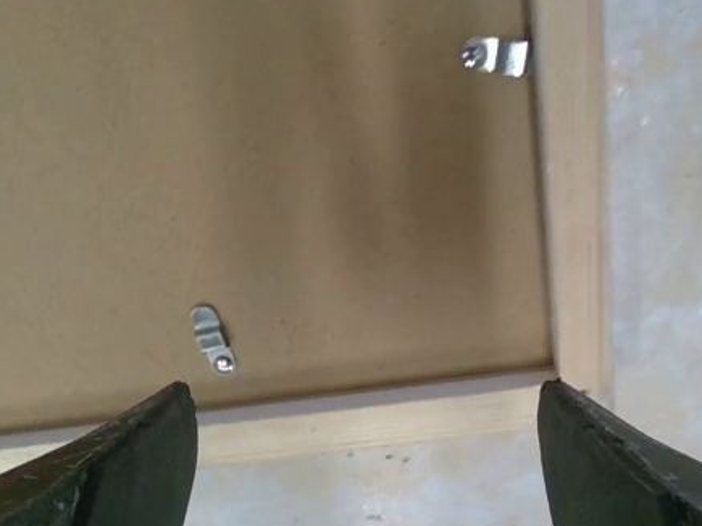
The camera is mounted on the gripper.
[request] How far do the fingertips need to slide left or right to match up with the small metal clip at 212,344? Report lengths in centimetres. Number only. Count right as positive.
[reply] -4.8
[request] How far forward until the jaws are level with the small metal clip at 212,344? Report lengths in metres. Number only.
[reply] 0.044
